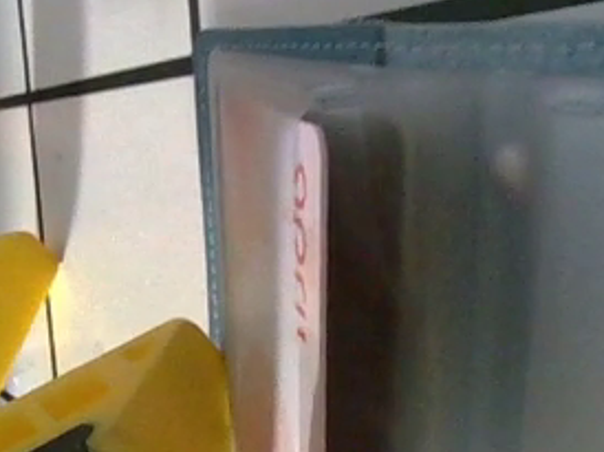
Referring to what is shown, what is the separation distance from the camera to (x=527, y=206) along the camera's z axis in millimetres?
101

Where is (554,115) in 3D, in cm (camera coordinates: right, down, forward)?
(2.8, -1.2, 9.7)

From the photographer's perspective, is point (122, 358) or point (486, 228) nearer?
point (486, 228)

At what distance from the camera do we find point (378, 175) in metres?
0.123

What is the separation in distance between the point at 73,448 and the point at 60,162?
0.410 ft

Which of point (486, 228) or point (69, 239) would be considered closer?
point (486, 228)

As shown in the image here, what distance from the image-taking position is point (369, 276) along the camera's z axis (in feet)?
0.415

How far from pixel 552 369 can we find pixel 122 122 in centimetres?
12.6

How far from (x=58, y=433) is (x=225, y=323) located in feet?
0.131

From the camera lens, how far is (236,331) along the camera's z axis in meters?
0.151

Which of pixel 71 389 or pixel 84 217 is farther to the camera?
pixel 84 217

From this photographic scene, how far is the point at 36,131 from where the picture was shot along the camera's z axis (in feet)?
0.804

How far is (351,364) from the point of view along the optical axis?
5.24 inches

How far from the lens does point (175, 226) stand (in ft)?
0.595

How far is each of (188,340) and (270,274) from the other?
25mm

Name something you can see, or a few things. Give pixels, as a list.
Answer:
- credit card (303, 263)

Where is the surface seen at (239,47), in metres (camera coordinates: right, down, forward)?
(-0.011, -0.031, 0.153)

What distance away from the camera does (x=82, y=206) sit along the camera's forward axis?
22.3cm
